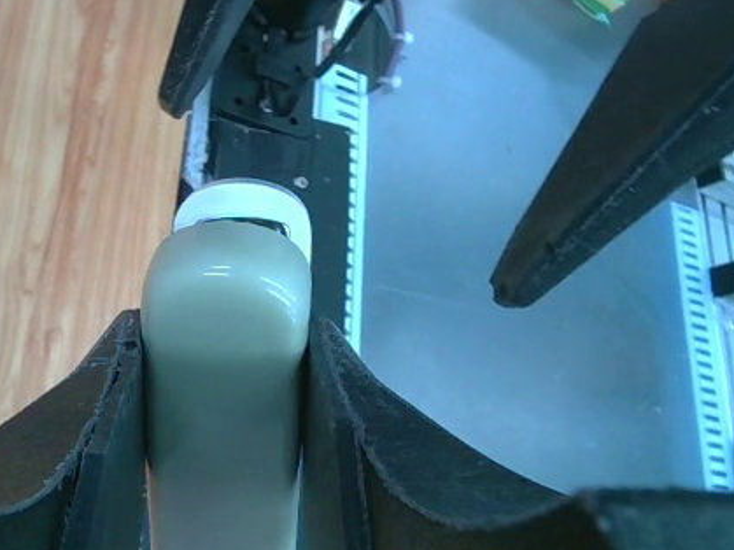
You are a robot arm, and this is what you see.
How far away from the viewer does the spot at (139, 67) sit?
44.0 cm.
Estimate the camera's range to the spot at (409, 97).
57.1 cm.
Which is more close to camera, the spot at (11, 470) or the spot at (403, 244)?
The spot at (11, 470).
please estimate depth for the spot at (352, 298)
48.9 cm.
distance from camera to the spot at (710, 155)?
13.2 cm.
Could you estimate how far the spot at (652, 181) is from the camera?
13.5 cm.
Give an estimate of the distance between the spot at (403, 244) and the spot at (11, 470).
46.3 cm.
